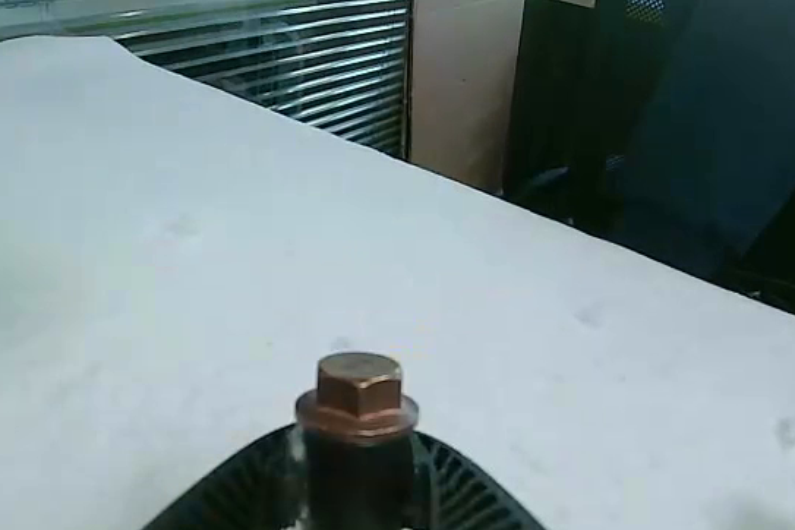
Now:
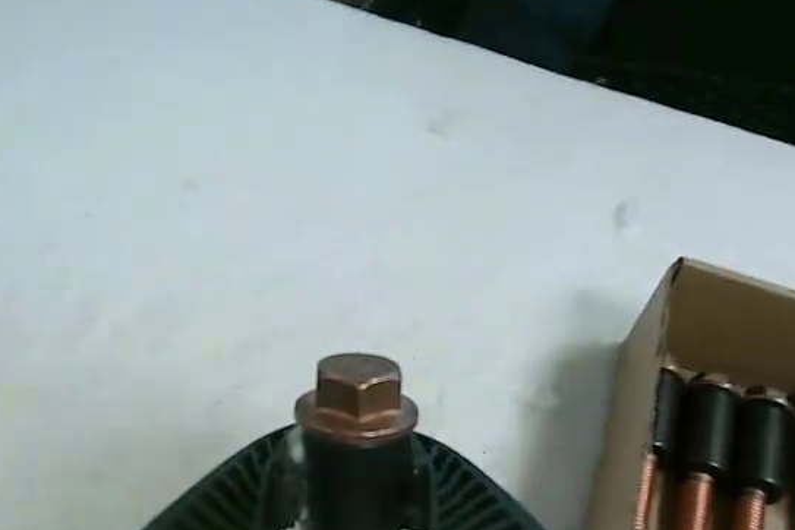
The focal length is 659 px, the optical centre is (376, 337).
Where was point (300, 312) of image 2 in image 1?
hidden
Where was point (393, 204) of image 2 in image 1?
[546, 384]
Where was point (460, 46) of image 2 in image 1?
[614, 246]
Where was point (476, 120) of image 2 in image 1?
[630, 316]
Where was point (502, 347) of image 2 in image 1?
out of view
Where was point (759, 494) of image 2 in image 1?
out of view
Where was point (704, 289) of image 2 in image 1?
out of view
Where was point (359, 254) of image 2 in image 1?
[510, 427]
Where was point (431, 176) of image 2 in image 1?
[584, 362]
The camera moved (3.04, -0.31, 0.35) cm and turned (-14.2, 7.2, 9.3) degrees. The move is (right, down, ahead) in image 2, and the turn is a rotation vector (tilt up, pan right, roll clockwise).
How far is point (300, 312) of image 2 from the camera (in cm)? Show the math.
In image 1: hidden, so can't triangulate
Estimated depth ≈ 27.5 cm
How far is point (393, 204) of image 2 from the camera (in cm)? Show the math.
In image 1: (546, 384)
Lens distortion: small
Corrected for the turn = (546, 384) rotated by (14.2, -7.2, -9.3) degrees = (454, 199)
Parallax in x = 454 - 393 = 61 px
Pixels from centre = 454 - 376 = 78 px
Depth = (focal length * move right - pixels from centre * move ahead) / parallax = (659 * 3.04 - 78 * 0.35) / 61 = (2003.36 - 27.3) / 61 = 1976.06 / 61 = 32.4 cm
